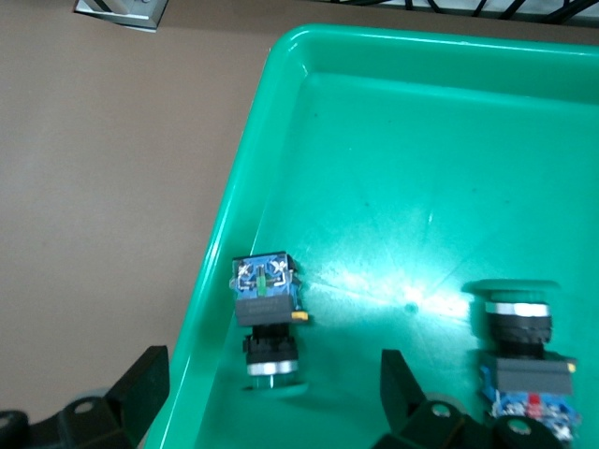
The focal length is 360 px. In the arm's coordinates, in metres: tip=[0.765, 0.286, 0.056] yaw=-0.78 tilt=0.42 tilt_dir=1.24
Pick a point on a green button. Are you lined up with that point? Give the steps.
Green button: at (266, 313)
Spot straight below the gripper: (294, 351)
Offset right in the image ≈ -0.014 m
Offset up in the image ≈ 0.020 m
Image right, in the arm's axes = (cos(yaw), sin(yaw)) = (cos(-0.78), sin(-0.78)) = (0.711, -0.703)
Image up, in the arm's axes = (-sin(yaw), cos(yaw)) = (0.703, 0.711)
Move = offset right × image right + offset up × image up = -0.014 × (0.711, -0.703) + 0.020 × (0.703, 0.711) = (0.004, 0.024) m
New position = tip + move = (0.765, 0.286) + (0.004, 0.024) = (0.769, 0.310) m
Distance to move = √(0.004² + 0.024²) = 0.024 m
Lined up (within 0.02 m)? 0.024 ≥ 0.02, so no
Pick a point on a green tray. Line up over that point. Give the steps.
Green tray: at (246, 186)
Spot straight below the gripper: (294, 351)
Offset right in the image ≈ -0.031 m
Offset up in the image ≈ 0.099 m
Image right, in the arm's axes = (cos(yaw), sin(yaw)) = (cos(-0.78), sin(-0.78)) = (0.711, -0.703)
Image up, in the arm's axes = (-sin(yaw), cos(yaw)) = (0.703, 0.711)
Move = offset right × image right + offset up × image up = -0.031 × (0.711, -0.703) + 0.099 × (0.703, 0.711) = (0.048, 0.092) m
New position = tip + move = (0.765, 0.286) + (0.048, 0.092) = (0.813, 0.378) m
Distance to move = √(0.048² + 0.092²) = 0.104 m
Lined up before the move (within 0.02 m)? 0.104 ≥ 0.02, so no
